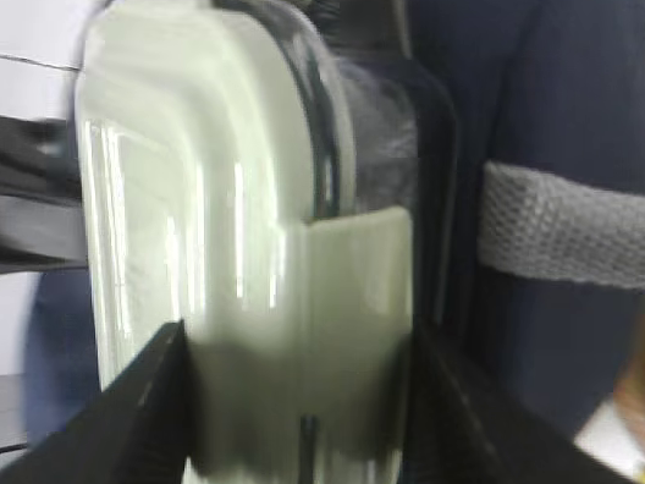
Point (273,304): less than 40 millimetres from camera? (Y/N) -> N
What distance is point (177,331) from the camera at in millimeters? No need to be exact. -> 107 millimetres
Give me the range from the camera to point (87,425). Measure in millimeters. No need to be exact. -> 80 millimetres
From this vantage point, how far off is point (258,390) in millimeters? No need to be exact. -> 99 millimetres
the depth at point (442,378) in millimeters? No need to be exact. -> 92 millimetres
